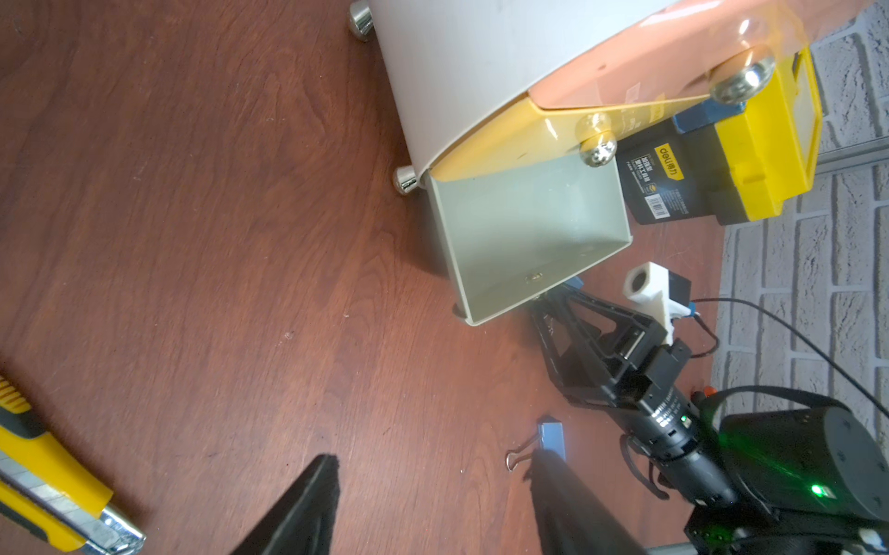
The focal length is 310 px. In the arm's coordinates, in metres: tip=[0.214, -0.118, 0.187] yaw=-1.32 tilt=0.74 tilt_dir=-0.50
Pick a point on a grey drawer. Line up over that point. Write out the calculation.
Grey drawer: pixel (529, 231)
Spot straight below the gripper: (319, 363)
Offset right in the picture ~ 0.193 m
Offset up in the picture ~ 0.110 m
Picture right, in the arm's axes = (cos(yaw), sin(yaw)) = (cos(-1.32), sin(-1.32)) = (0.248, -0.969)
Picture up, in the arm's axes = (-sin(yaw), cos(yaw)) = (0.969, 0.248)
Move = offset right * picture right + offset up * picture up = 0.193 * (0.248, -0.969) + 0.110 * (0.969, 0.248) = (0.154, -0.160) m
Target = tip + move = (0.214, -0.118) + (0.154, -0.160) = (0.368, -0.278) m
Distance to move = sqrt(0.154**2 + (-0.160)**2) = 0.222 m
Lined up before the move (within 0.02 m)? 0.222 >= 0.02, so no
